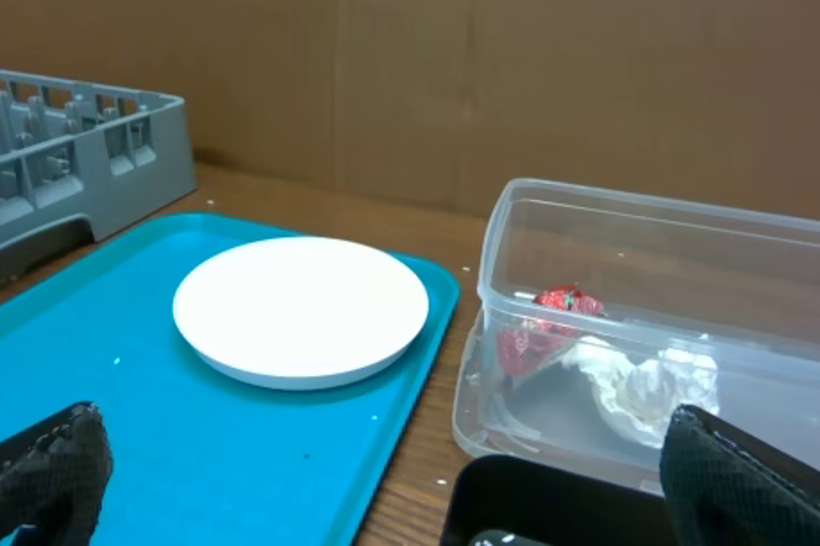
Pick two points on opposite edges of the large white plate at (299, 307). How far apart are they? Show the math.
Actual size ≈ 17.8 cm
Edge pixels: (174, 314), (426, 314)
Size in pixels = 426 - 174 = 252 px
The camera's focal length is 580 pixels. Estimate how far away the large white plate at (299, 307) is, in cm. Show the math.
Depth = focal length × actual size / size in pixels = 580 × 17.8 / 252 = 41.0 cm
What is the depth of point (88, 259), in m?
0.482
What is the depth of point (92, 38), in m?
0.739
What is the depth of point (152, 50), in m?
0.710
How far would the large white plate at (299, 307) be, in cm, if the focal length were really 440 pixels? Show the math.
Depth = focal length × actual size / size in pixels = 440 × 17.8 / 252 = 31.1 cm
